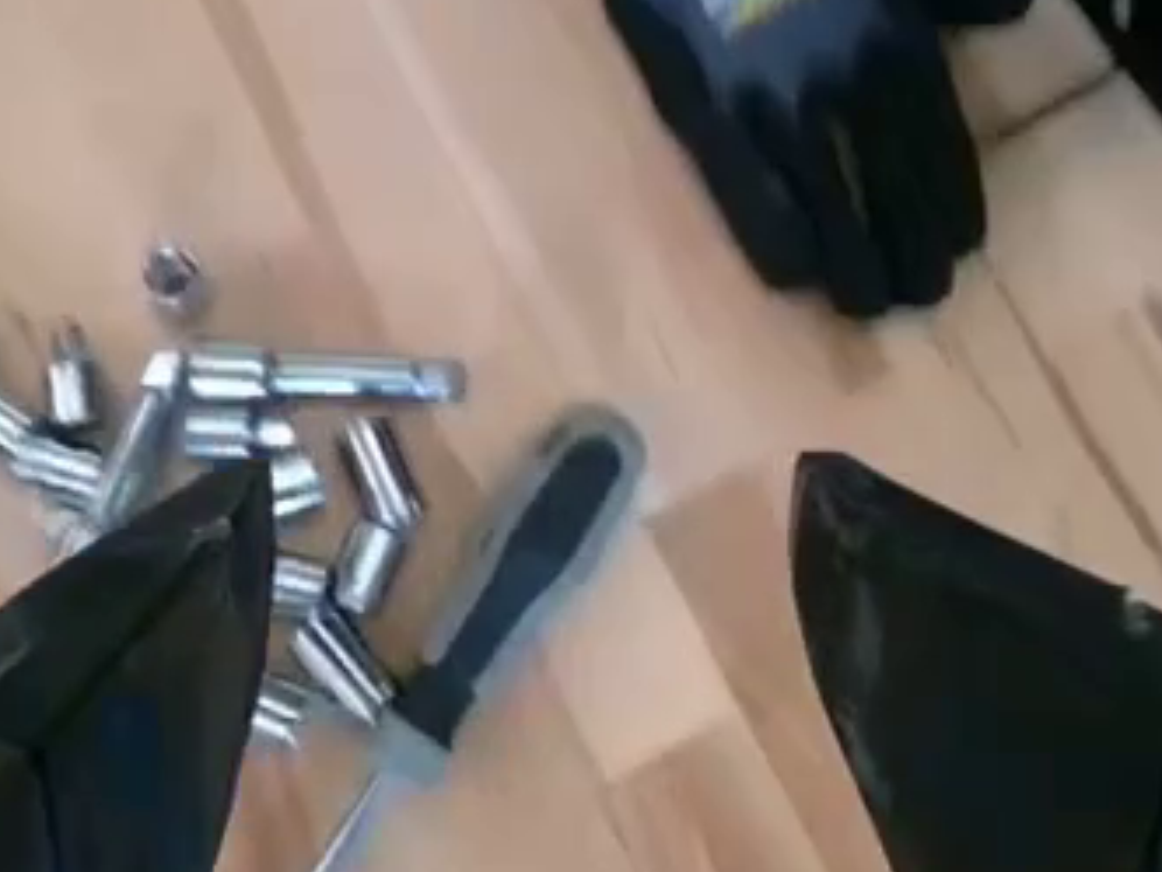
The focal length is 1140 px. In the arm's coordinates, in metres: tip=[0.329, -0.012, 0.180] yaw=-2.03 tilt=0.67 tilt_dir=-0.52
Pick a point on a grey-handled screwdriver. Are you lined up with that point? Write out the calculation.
Grey-handled screwdriver: pixel (491, 579)
Where the gripper would land if lowered vertically: (438, 603)
Error right in the picture ≈ 0.012 m
Error up in the picture ≈ 0.006 m
Picture right, in the arm's axes = (cos(yaw), sin(yaw)) = (cos(-2.03), sin(-2.03)) = (-0.443, -0.896)
Picture up, in the arm's axes = (-sin(yaw), cos(yaw)) = (0.896, -0.443)
Move = error right × picture right + error up × picture up = 0.012 × (-0.443, -0.896) + 0.006 × (0.896, -0.443) = (0.000, -0.013) m
Goal = tip + move = (0.329, -0.012) + (0.000, -0.013) = (0.329, -0.025) m
Length of the move = √(0.000² + (-0.013)²) = 0.013 m
Lined up (within 0.02 m)? 0.013 < 0.02, so yes
